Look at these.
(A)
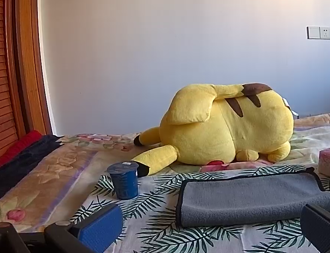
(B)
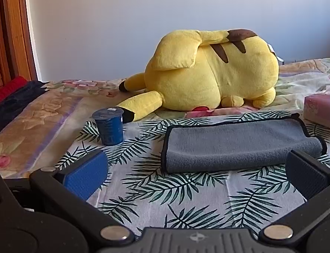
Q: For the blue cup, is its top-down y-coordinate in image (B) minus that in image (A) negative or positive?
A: Negative
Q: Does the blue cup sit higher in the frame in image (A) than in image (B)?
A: No
